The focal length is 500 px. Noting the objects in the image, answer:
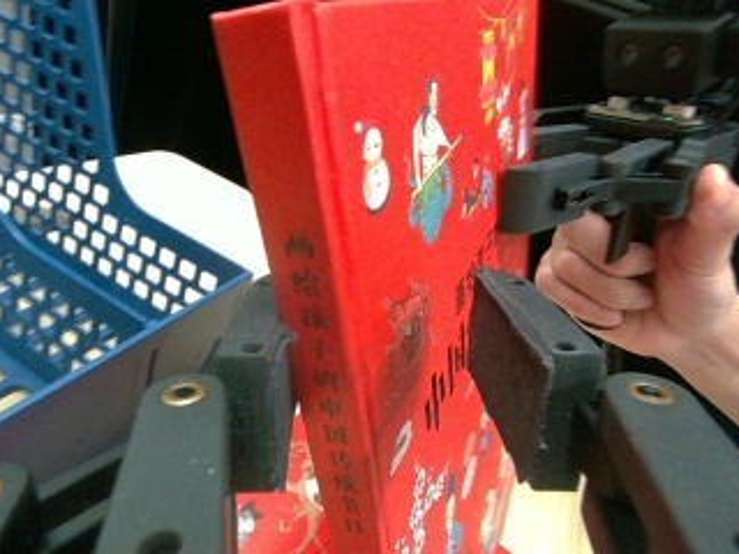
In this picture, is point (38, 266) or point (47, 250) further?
point (47, 250)

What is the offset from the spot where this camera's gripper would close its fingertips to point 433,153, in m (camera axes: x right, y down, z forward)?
(0.011, -0.034, 0.001)

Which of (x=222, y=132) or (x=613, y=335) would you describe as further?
(x=222, y=132)

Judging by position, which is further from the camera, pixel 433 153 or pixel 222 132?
pixel 222 132

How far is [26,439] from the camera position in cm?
18.3

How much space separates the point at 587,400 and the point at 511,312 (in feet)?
0.059

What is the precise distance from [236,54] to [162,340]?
0.207 metres

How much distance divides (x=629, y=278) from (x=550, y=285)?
0.119ft

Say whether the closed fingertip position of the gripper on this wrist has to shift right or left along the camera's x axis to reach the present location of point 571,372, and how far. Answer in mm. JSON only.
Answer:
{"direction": "right", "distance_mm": 24}

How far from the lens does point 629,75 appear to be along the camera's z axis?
23.9cm

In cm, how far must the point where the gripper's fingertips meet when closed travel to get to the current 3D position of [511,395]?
3.8

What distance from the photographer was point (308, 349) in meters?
0.077

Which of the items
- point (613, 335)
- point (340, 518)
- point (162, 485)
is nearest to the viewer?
point (162, 485)

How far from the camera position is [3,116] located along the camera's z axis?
0.340 m

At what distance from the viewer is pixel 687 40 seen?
216 millimetres

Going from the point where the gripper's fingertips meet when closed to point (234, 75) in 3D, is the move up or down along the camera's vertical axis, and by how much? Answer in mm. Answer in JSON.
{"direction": "up", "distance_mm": 32}

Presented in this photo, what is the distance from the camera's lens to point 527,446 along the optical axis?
0.076 meters

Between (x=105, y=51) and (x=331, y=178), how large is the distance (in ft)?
5.212

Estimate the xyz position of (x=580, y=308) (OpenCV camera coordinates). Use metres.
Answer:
(0.109, 0.016, 0.266)

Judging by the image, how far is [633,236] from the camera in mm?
246

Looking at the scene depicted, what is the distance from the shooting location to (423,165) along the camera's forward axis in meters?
0.110

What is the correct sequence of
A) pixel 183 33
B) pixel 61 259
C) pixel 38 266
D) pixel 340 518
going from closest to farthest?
pixel 340 518 → pixel 38 266 → pixel 61 259 → pixel 183 33

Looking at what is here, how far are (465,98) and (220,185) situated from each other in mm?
537

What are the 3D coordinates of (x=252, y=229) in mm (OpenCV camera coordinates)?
(-130, -53, 549)

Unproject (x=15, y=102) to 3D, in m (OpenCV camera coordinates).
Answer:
(-0.245, -0.121, 0.328)

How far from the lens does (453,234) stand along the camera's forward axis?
133mm
